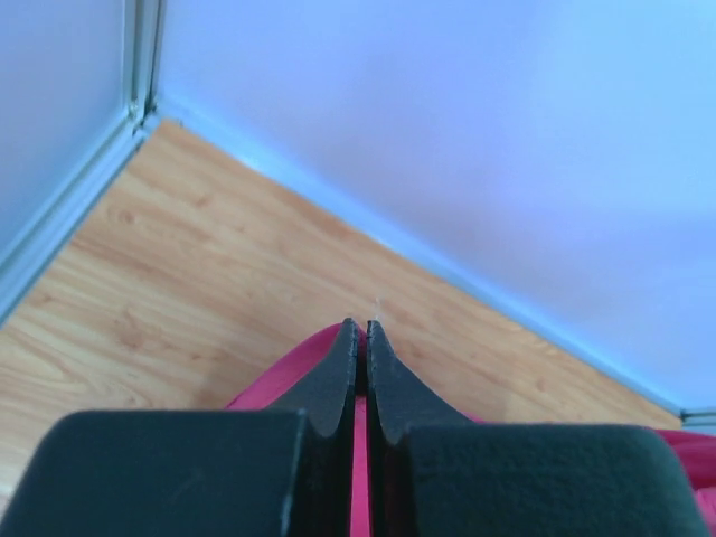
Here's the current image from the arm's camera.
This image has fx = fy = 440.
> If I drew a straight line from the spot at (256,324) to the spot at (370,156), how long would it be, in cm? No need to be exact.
26
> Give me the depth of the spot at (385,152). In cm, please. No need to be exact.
56
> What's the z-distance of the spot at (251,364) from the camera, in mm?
524
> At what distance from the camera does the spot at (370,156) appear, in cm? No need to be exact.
57
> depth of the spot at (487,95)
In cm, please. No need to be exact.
45
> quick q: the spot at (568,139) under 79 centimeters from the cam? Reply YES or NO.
YES
